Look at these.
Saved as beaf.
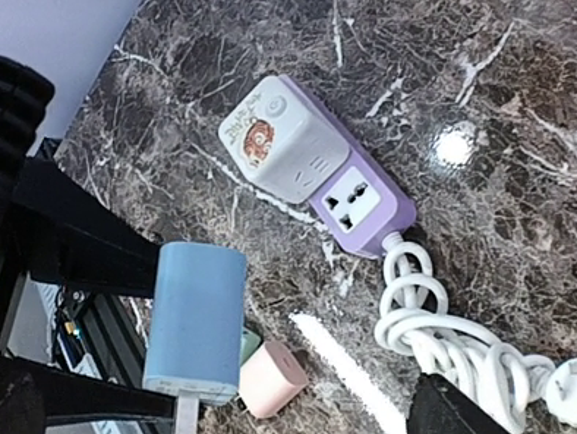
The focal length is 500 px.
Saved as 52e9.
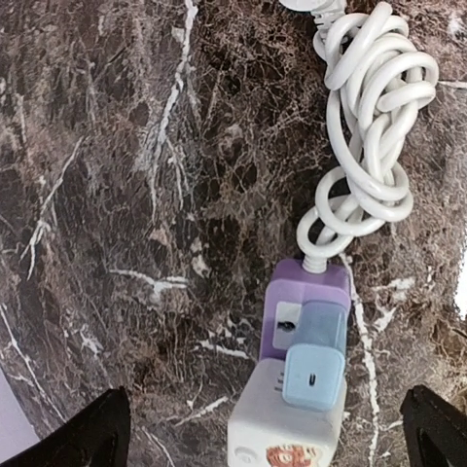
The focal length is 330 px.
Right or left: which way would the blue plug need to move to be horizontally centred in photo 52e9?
left
